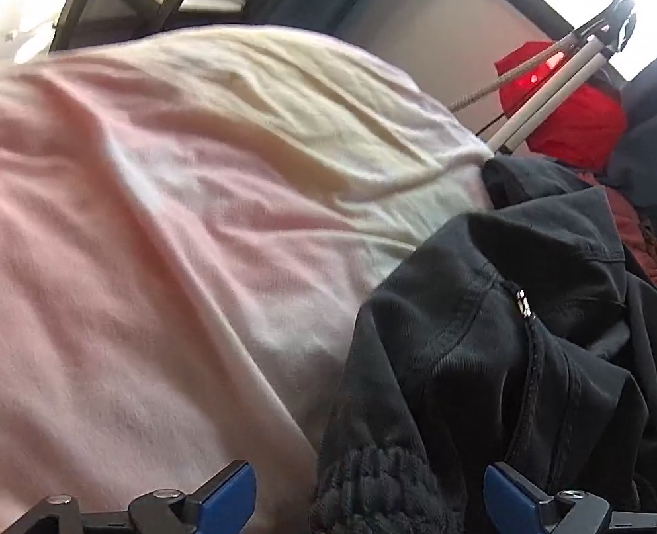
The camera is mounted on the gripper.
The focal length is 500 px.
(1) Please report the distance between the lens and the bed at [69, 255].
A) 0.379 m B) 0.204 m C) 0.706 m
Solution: B
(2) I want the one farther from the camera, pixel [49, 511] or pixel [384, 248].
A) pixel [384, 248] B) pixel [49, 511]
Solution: A
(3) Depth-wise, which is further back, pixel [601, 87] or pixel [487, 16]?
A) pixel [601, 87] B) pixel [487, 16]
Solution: B
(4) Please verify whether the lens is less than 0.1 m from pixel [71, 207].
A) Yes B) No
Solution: B
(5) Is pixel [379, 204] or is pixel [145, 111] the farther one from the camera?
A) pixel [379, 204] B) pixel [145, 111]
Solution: A
